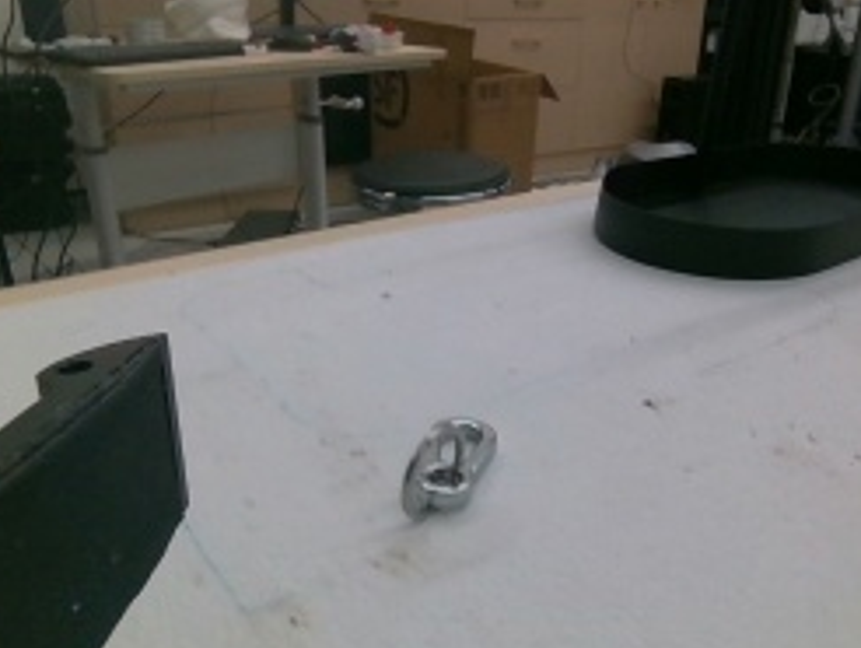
Is the clip small enough across to fit a 1.7 in opening? Write 1 for yes and 0 for no.
1

